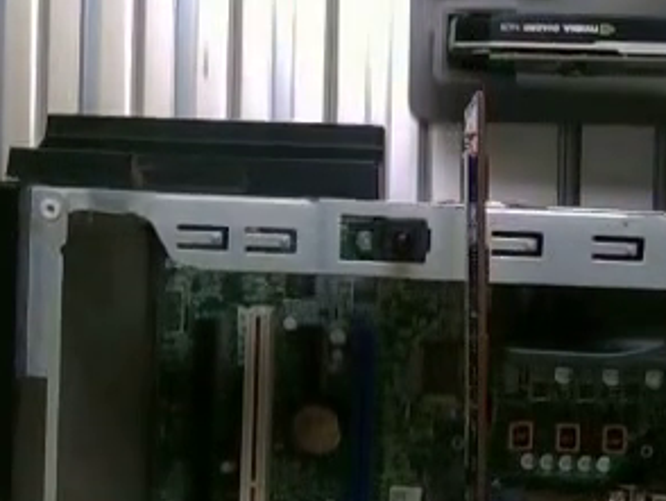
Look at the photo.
Seen from the camera, the point at <569, 293> lies at a depth of 21.1 cm.
Seen from the camera, the point at <186, 211> lies at a depth of 19.8 cm.
Seen from the camera, the point at <186, 98> lies at a depth of 36.9 cm.
Seen from the camera, the point at <266, 171> lies at a depth of 21.6 cm.
Seen from the camera, the point at <304, 381> lies at a depth of 35.5 cm.
Seen from the camera, the point at <494, 404> lies at a depth of 34.9 cm.
The point at <3, 415> lies at roughly 20.6 cm from the camera.
